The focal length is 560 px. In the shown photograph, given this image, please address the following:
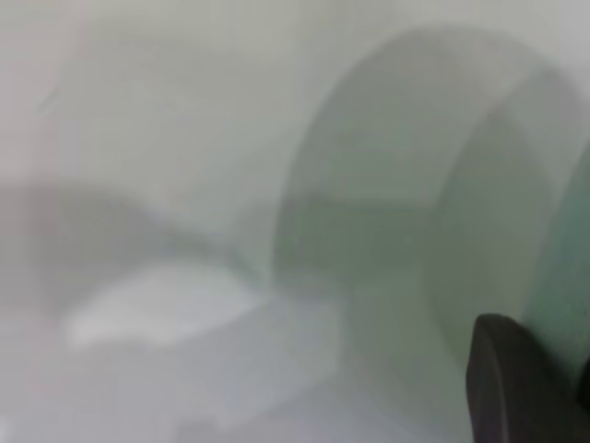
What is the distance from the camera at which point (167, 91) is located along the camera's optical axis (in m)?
0.145

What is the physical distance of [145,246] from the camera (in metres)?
0.141

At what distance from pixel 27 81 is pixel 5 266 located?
0.042 metres

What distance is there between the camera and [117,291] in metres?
0.138

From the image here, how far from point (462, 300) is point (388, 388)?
40mm

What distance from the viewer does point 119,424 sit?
0.137 meters

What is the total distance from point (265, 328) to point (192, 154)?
0.051 meters

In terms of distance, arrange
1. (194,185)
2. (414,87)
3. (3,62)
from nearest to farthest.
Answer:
(3,62)
(194,185)
(414,87)

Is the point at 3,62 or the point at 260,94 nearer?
the point at 3,62

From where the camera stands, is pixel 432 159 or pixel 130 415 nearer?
pixel 130 415

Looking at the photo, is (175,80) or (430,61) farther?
(430,61)

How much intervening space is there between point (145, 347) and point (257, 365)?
0.031m

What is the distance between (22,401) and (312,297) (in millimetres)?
77

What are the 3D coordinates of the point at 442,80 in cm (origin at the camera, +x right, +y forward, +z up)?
(4.6, 18.5, 4.8)

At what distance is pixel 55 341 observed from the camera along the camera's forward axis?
0.131 metres

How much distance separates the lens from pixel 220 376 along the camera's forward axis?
0.150 meters

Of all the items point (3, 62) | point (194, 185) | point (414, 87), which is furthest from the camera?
point (414, 87)

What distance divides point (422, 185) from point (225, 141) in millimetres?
67

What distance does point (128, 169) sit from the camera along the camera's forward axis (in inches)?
5.49

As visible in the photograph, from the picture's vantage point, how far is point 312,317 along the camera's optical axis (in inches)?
6.43

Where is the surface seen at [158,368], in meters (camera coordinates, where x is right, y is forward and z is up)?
(-0.036, 0.143, -0.035)

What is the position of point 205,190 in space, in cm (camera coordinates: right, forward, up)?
(-2.5, 14.8, 1.0)

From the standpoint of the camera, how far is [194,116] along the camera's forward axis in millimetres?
146
